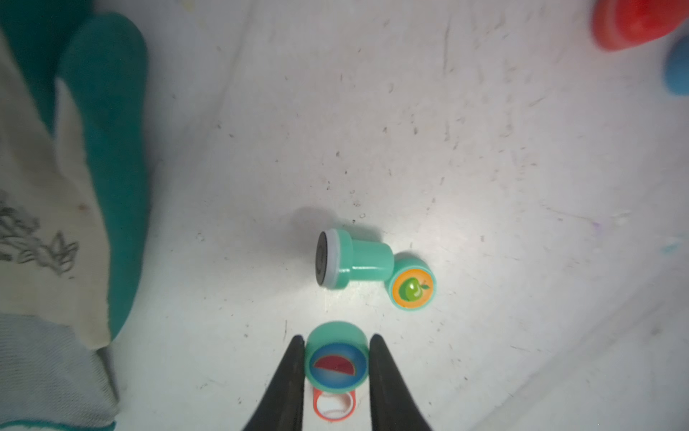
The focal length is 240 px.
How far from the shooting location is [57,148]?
0.094 meters

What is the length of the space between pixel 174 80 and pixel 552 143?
179 mm

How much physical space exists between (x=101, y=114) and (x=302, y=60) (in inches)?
3.17

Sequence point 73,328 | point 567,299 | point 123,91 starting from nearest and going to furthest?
1. point 123,91
2. point 73,328
3. point 567,299

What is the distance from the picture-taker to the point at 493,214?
12.7cm

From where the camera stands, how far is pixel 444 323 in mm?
143

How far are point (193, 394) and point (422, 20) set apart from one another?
225 millimetres

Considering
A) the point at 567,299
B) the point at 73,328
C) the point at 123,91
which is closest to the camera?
the point at 123,91

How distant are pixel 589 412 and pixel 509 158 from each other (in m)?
0.182

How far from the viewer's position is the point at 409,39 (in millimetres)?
105

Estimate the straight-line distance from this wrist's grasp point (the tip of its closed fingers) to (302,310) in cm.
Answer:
4.6

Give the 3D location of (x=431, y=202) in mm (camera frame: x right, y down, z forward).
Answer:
(47, -5, 124)

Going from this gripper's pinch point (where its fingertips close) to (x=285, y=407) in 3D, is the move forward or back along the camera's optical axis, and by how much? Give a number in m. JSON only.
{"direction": "back", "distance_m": 0.034}

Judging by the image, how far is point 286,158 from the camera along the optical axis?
116 mm

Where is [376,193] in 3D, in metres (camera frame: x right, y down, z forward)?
(0.019, -0.009, 0.122)

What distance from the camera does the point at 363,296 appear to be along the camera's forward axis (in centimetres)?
13.6

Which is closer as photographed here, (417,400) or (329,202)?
(329,202)

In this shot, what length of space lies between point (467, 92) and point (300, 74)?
3.02 inches

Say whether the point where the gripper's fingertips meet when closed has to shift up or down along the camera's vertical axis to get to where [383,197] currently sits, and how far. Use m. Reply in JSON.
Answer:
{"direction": "up", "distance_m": 0.057}

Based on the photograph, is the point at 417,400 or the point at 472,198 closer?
the point at 472,198

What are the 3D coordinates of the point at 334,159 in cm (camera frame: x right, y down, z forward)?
(-0.2, -2.4, 11.7)

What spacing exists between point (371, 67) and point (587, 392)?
235 mm

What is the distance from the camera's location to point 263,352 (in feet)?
0.468

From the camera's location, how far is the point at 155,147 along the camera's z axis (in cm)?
11.2

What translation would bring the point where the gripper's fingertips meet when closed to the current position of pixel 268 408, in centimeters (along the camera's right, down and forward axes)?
(-1.8, -0.4, -3.5)

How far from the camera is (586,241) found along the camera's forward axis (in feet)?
0.437
